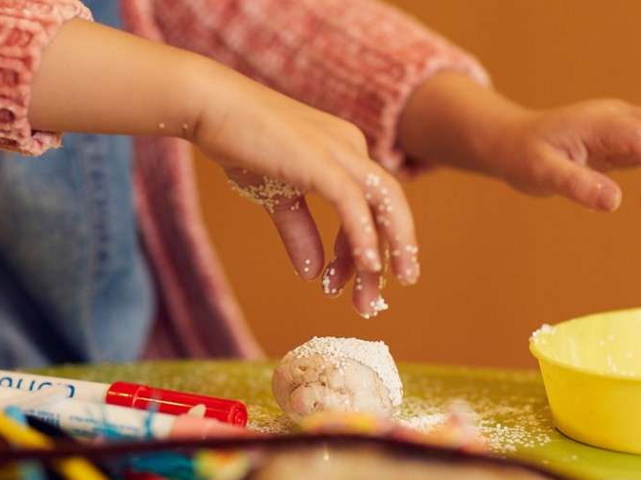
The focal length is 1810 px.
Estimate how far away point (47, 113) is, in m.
0.70
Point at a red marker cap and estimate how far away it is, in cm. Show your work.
Location: (176, 402)
Edge pixels: (107, 391), (246, 413)
Span in the image = sqrt((246 - 107)^2 + (413 - 391)^2) = 141 px
Physical span ≈ 5.4 cm
Distance from the camera = focal length * physical span / span in the image = 1810 * 5.4 / 141 = 69.3 cm
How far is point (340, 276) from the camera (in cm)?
69.7
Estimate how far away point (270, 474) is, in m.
0.55
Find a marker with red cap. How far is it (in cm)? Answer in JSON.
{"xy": [77, 389], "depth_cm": 70.9}
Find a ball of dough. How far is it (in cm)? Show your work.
Location: (337, 378)
Edge pixels: (270, 379), (398, 376)
Span in the image = sqrt((398 - 270)^2 + (379 - 376)^2) = 128 px
Physical span ≈ 4.9 cm
Distance from the camera = focal length * physical span / span in the image = 1810 * 4.9 / 128 = 69.3 cm
